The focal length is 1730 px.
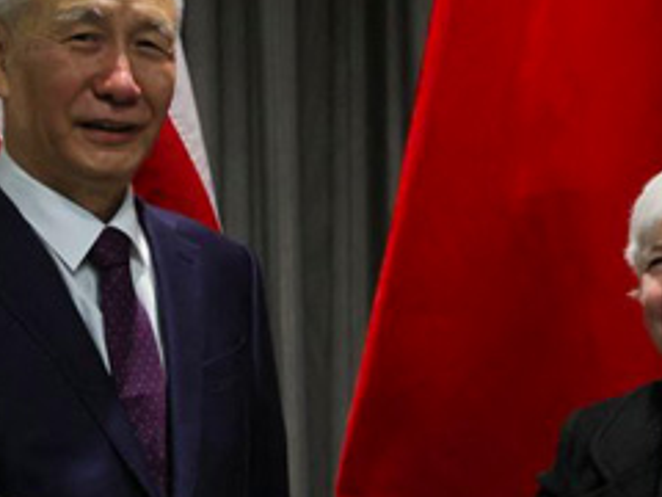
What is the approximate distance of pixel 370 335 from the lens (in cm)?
264

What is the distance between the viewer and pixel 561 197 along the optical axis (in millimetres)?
2611

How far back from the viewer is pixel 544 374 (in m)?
2.64

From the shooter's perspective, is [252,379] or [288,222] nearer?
[252,379]

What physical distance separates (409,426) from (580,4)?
0.69 m

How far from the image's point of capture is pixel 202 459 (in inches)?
78.9

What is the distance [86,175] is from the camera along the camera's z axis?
2.03m

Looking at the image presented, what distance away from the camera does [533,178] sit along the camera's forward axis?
8.58ft

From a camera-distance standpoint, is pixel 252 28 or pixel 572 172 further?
pixel 252 28

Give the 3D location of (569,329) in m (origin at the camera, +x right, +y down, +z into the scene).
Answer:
(0.36, 0.12, 2.63)

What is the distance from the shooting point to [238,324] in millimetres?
2141

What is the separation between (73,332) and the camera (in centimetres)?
196

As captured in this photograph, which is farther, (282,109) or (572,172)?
(282,109)

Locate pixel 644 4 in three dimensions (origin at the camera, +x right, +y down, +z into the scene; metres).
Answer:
(0.47, -0.37, 2.61)

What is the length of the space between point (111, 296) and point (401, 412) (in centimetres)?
73

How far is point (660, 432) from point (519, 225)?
0.58 m

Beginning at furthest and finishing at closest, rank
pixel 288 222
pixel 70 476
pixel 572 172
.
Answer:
pixel 288 222 > pixel 572 172 > pixel 70 476

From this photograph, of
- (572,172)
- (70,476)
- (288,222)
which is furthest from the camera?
(288,222)

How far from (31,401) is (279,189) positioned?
4.45 feet

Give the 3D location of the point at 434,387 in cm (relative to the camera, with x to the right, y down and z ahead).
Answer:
(16, 21, 263)

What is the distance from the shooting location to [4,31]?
81.7 inches

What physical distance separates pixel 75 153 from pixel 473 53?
0.82m

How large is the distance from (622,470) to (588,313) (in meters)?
0.55
